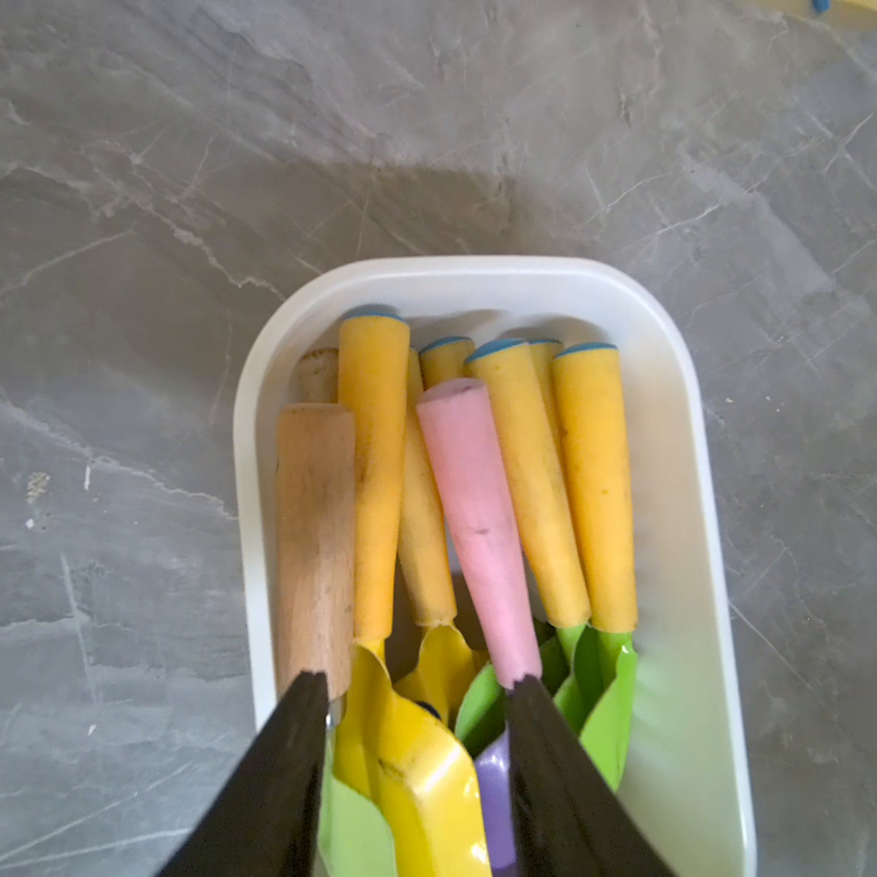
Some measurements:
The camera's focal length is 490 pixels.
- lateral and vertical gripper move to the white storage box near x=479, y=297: right 2.6 centimetres, up 4.8 centimetres
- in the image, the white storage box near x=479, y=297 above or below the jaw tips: above
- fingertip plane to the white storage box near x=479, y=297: 11.0 centimetres
